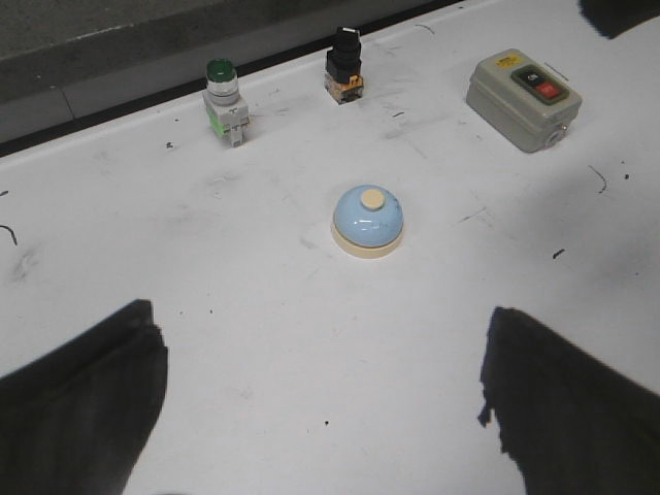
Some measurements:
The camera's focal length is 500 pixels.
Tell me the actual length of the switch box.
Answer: I'd say 11.0 cm.
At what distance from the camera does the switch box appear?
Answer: That's 48.3 cm.
